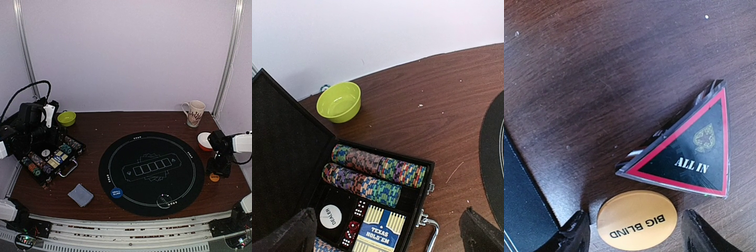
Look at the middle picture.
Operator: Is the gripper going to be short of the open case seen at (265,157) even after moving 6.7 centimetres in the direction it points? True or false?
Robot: True
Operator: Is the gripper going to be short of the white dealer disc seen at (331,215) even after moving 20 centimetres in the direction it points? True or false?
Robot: False
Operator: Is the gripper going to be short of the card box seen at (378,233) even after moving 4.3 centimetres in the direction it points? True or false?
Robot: True
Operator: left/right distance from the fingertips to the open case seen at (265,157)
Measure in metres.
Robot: 0.208 metres left
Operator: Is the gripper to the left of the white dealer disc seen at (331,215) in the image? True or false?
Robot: False
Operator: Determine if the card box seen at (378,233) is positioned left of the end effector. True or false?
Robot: True
